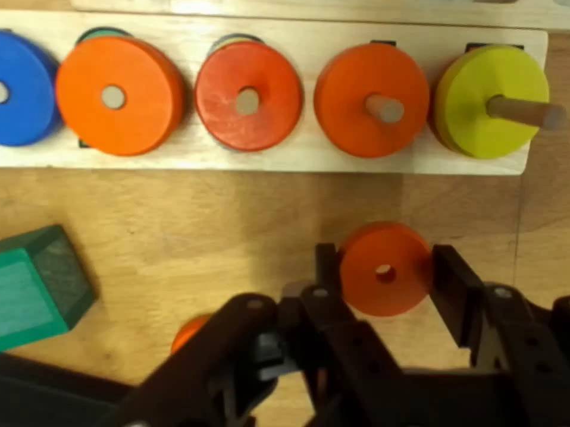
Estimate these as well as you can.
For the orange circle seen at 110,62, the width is 3.8 cm.
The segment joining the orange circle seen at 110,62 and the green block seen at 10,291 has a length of 9.3 cm.
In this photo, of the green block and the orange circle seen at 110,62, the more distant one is the green block.
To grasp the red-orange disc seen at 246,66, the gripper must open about 3.6 cm.
